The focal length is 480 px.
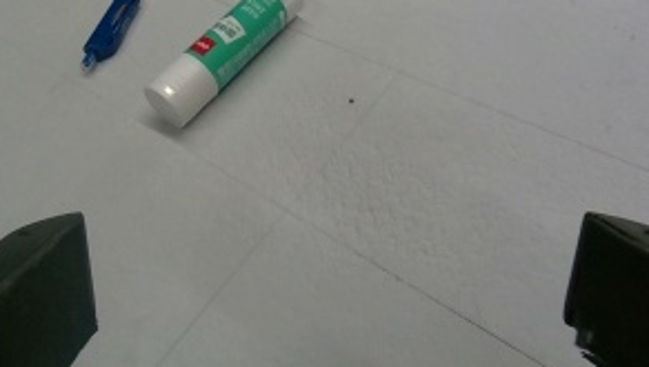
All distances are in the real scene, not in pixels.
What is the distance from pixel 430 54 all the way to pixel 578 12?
0.077m

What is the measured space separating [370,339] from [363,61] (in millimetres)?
139

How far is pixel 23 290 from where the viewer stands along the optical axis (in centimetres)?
6.4

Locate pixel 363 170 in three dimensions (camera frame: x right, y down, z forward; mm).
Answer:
(16, -6, 214)

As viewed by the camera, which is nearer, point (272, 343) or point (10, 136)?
point (272, 343)

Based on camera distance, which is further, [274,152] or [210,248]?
[274,152]

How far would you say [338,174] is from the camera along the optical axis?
21.4cm

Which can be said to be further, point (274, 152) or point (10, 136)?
point (10, 136)

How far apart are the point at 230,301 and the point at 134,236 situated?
0.181 feet

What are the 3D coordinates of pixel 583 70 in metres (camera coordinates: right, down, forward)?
(0.118, -0.052, 0.233)

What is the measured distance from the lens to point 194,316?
18.5 cm

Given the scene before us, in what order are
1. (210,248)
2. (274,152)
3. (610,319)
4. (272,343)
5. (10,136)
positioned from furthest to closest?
(10,136) → (274,152) → (210,248) → (272,343) → (610,319)

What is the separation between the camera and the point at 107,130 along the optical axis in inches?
9.52

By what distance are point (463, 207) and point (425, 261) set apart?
0.028 meters

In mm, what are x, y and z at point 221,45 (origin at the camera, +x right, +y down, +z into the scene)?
(-50, -66, 231)

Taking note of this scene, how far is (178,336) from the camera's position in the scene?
18.1 centimetres

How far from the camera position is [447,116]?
22.5 cm

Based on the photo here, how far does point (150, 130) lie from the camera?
0.239m

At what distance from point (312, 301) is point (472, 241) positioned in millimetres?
66

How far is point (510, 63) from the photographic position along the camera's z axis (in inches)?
9.40

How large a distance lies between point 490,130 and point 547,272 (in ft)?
0.221

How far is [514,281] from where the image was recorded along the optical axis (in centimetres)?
18.2

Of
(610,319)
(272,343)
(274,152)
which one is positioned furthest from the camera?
(274,152)
